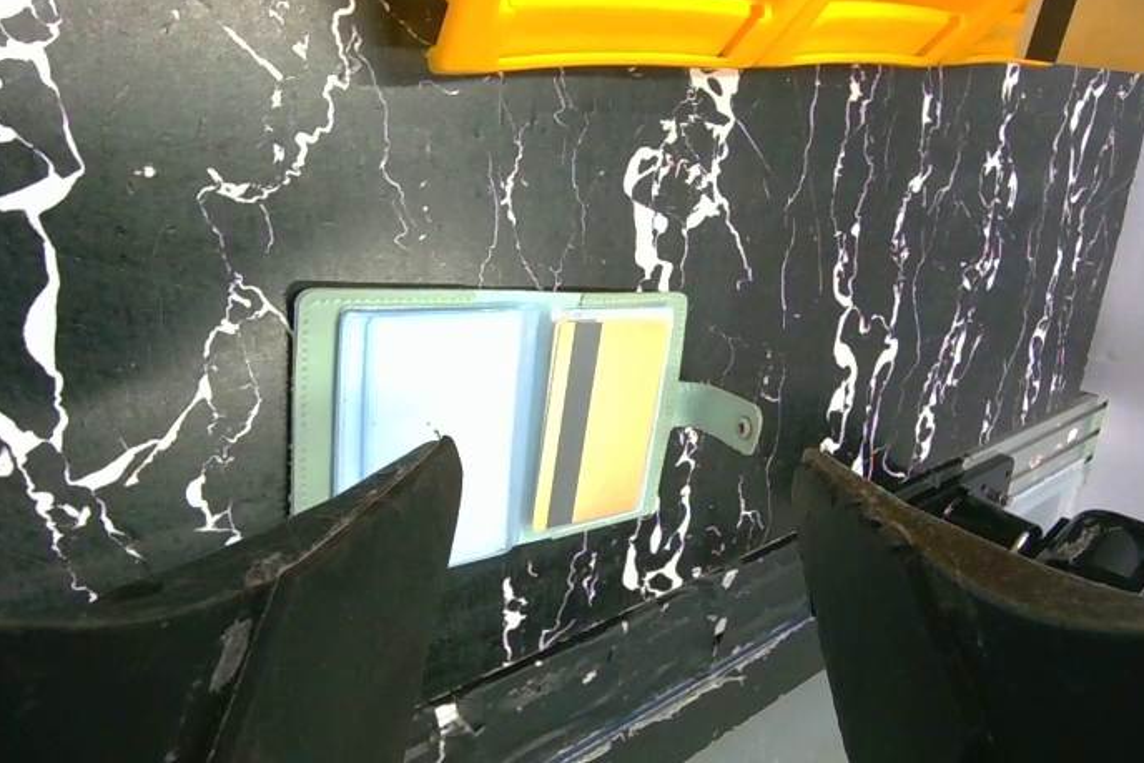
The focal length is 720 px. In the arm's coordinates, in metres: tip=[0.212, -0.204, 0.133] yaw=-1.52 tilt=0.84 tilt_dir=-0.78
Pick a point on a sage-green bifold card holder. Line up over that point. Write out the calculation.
Sage-green bifold card holder: at (534, 373)
Spot straight below the gripper: (404, 333)
Offset right in the picture ≈ 0.047 m
Offset up in the picture ≈ -0.023 m
Picture right, in the arm's axes = (cos(yaw), sin(yaw)) = (cos(-1.52), sin(-1.52)) = (0.051, -0.999)
Picture up, in the arm's axes = (-sin(yaw), cos(yaw)) = (0.999, 0.051)
Move = offset right × picture right + offset up × picture up = 0.047 × (0.051, -0.999) + (-0.023) × (0.999, 0.051) = (-0.021, -0.048) m
Goal = tip + move = (0.212, -0.204) + (-0.021, -0.048) = (0.191, -0.252) m
Distance to move = √((-0.021)² + (-0.048)²) = 0.052 m
Lined up to begin with (within 0.02 m)? 0.052 ≥ 0.02, so no
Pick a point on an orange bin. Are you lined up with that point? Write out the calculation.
Orange bin: at (539, 15)
Spot straight below the gripper: (404, 333)
Offset right in the picture ≈ 0.032 m
Offset up in the picture ≈ 0.092 m
Picture right, in the arm's axes = (cos(yaw), sin(yaw)) = (cos(-1.52), sin(-1.52)) = (0.051, -0.999)
Picture up, in the arm's axes = (-sin(yaw), cos(yaw)) = (0.999, 0.051)
Move = offset right × picture right + offset up × picture up = 0.032 × (0.051, -0.999) + 0.092 × (0.999, 0.051) = (0.094, -0.027) m
Goal = tip + move = (0.212, -0.204) + (0.094, -0.027) = (0.306, -0.231) m
Distance to move = √(0.094² + (-0.027)²) = 0.098 m
Lined up (within 0.02 m)? 0.098 ≥ 0.02, so no
